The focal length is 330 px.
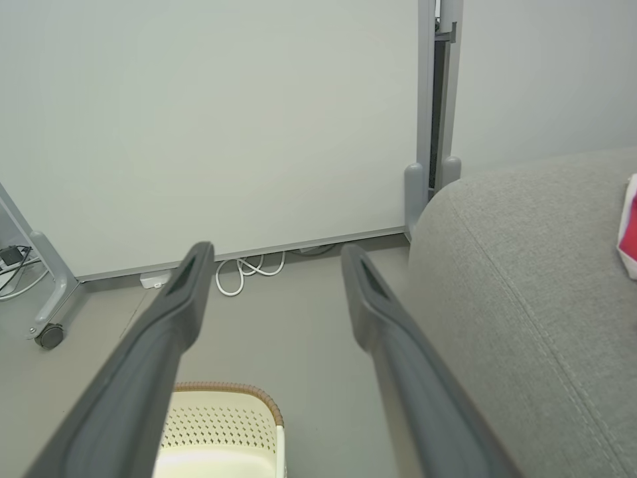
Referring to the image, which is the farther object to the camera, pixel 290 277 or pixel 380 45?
pixel 290 277

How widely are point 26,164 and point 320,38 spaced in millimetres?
703

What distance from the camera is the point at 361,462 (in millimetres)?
496

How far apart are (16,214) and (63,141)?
27.2 centimetres

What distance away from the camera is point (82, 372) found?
0.673 meters

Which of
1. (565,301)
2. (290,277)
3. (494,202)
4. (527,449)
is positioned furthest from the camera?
(290,277)

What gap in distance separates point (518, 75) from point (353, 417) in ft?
2.306

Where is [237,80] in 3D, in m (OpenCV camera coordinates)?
(-0.158, -0.307, 0.610)

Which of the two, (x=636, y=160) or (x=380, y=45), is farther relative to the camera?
(x=380, y=45)

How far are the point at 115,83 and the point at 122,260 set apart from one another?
1.510ft

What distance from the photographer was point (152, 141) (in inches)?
25.91

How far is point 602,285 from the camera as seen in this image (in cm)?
26.2

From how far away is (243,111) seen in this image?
25.34 inches

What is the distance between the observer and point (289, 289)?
0.821 m

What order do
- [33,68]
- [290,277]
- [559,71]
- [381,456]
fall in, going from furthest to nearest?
1. [290,277]
2. [559,71]
3. [33,68]
4. [381,456]

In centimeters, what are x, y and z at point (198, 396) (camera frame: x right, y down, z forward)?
(-17.6, 23.1, 45.4)

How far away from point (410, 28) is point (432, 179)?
0.324 metres

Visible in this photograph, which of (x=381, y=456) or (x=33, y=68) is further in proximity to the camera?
(x=33, y=68)

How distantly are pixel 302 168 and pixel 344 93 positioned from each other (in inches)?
6.90

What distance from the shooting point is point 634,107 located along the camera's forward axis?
69.4 cm

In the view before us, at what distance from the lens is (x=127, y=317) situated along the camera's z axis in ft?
2.632

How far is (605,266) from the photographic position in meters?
0.273

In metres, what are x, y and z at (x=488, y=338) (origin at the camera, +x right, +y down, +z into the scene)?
(0.147, 0.087, 0.298)
